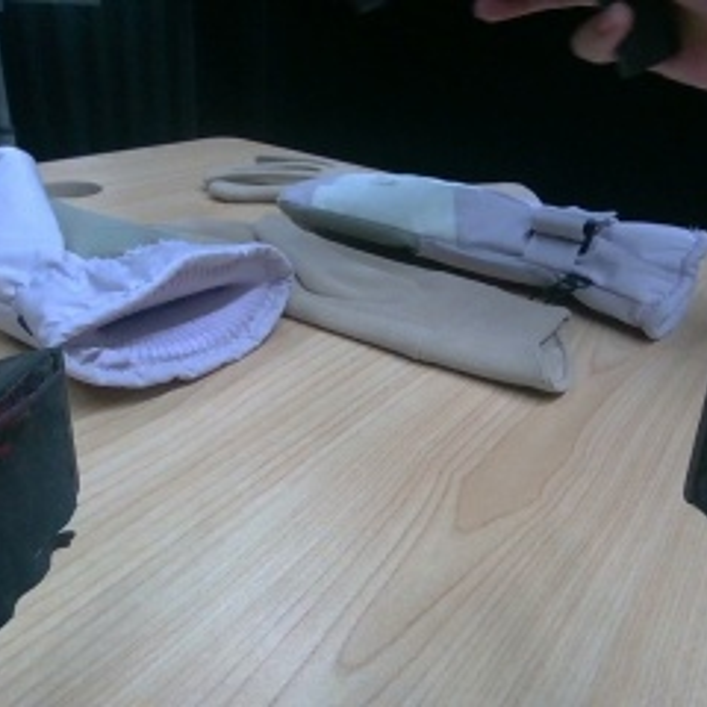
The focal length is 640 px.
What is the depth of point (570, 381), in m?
0.271
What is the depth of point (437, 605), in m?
0.164
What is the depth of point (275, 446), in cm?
21.8
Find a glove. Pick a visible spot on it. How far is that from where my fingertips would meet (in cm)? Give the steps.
Where the fingertips would meet: pixel (375, 396), depth ~ 11.4 cm
Glove: pixel (487, 231), depth ~ 34.4 cm
Ahead = object depth - fingertip depth = 34.4 - 11.4 = 23.0 cm
Right of the fingertips ~ 8.0 cm
Down from the fingertips ~ -7.4 cm
Straight-line distance = sqrt(ahead**2 + right**2 + down**2) = sqrt(23.0**2 + 8.0**2 + (-7.4)**2) = 25.5 cm
